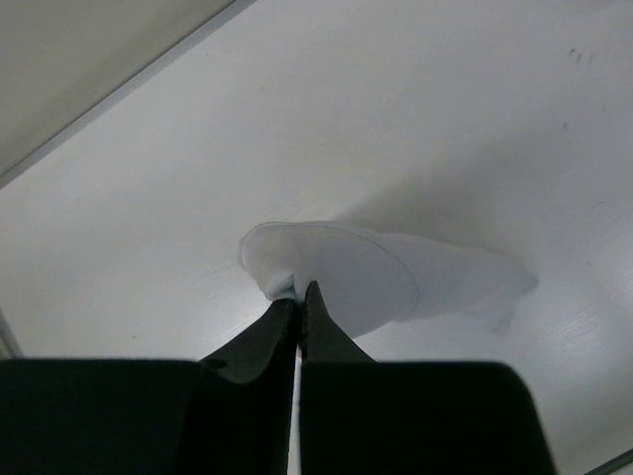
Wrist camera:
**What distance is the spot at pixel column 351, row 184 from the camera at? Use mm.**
493

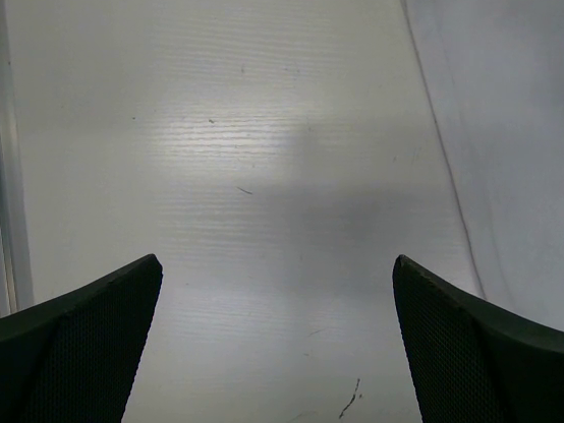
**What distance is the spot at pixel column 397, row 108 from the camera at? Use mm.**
294

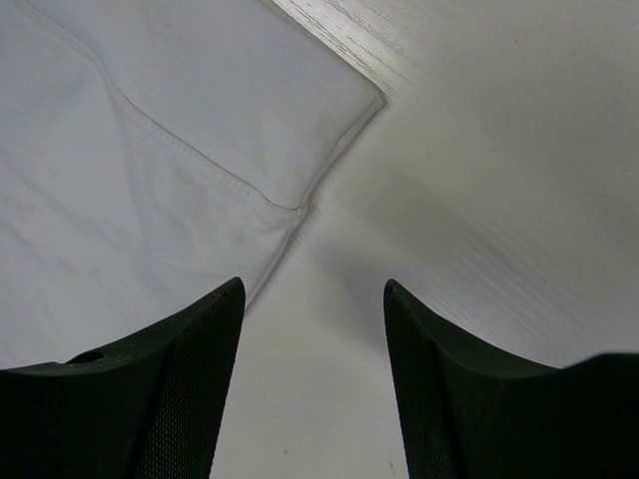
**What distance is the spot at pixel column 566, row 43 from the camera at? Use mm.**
144

